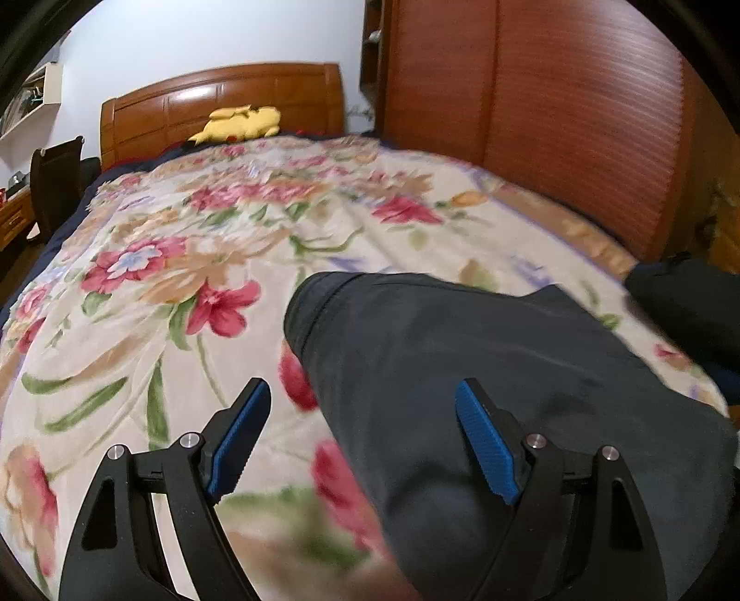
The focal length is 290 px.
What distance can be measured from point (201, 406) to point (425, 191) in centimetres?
61.5

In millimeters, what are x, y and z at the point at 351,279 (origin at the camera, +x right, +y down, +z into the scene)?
(-8, -22, 199)

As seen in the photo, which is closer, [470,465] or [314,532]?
[470,465]

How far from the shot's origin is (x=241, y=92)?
3.531ft

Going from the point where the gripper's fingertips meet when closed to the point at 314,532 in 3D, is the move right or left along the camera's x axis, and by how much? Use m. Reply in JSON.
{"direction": "left", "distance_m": 0.031}

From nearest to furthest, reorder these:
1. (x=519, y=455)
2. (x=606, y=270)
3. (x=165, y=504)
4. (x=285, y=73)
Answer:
(x=519, y=455) → (x=165, y=504) → (x=606, y=270) → (x=285, y=73)

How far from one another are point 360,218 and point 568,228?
0.430 metres

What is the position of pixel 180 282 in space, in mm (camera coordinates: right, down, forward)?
(-245, -39, 327)

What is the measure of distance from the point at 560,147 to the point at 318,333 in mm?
850

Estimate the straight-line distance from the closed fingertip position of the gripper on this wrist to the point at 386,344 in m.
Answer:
0.034

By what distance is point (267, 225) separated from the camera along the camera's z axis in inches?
17.97

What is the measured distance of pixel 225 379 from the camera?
8.86 inches

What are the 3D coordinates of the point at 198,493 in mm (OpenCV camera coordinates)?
(-39, 44, 50)

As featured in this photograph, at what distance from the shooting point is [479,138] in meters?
0.822

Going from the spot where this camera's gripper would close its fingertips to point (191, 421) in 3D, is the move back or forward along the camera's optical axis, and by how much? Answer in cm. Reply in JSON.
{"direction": "forward", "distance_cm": 5.8}

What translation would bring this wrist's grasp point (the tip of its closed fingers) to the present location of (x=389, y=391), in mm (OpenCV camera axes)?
(13, 6, 11)

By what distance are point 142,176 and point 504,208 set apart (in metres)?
1.333

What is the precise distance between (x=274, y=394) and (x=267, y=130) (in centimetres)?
133.9

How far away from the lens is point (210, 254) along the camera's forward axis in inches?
15.15

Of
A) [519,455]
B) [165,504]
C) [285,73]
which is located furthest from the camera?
[285,73]

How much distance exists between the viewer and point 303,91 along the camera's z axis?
1.225 meters

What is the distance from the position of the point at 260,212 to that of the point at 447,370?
49.4 centimetres

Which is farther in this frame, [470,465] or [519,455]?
[470,465]

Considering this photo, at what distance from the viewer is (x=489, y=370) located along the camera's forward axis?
5.31 inches

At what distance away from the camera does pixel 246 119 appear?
1.058 metres

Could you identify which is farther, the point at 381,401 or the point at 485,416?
the point at 381,401

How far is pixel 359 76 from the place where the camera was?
4.428 feet
